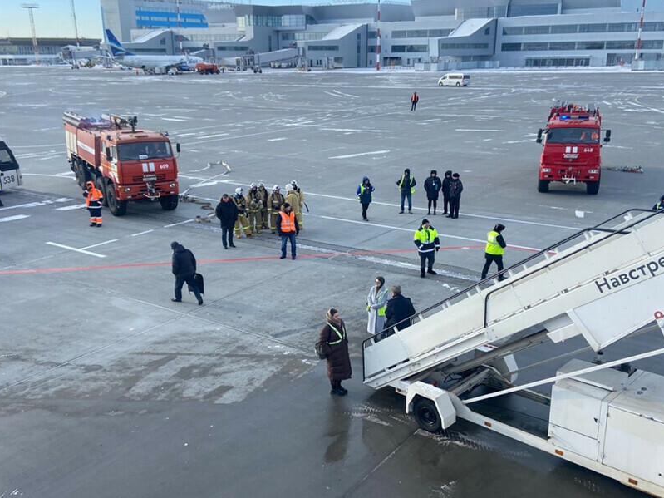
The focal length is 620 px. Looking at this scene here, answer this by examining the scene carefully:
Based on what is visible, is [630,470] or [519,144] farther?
[519,144]

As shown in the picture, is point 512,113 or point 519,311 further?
point 512,113

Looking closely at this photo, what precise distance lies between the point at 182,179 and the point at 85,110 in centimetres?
3258

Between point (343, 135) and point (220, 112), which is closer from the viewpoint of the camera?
point (343, 135)

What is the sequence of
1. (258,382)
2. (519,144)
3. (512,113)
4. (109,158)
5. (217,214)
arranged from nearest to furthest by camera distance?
1. (258,382)
2. (217,214)
3. (109,158)
4. (519,144)
5. (512,113)

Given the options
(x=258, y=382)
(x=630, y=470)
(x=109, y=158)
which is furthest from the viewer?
(x=109, y=158)

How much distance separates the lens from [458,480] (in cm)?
759

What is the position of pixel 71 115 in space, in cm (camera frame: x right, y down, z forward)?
(-1163, -595, 2781)

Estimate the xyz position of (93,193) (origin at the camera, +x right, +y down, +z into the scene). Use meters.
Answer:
(-7.48, -1.75, 19.50)

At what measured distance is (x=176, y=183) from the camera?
71.6 feet

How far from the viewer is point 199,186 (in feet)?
84.8

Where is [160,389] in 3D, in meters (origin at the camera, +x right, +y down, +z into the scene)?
(-2.77, 2.27, 10.02)

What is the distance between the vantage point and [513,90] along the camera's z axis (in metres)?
72.1

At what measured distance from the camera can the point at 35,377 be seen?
1051 centimetres

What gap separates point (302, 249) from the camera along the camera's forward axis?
17455 millimetres

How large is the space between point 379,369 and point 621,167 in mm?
22869

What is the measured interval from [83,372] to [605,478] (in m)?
8.26

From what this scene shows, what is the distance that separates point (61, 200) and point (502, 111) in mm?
37690

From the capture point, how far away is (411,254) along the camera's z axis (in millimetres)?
16588

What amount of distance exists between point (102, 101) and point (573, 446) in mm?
66952

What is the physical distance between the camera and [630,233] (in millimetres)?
6718

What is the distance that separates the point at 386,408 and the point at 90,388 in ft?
15.8

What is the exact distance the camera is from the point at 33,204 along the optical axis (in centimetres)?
2337
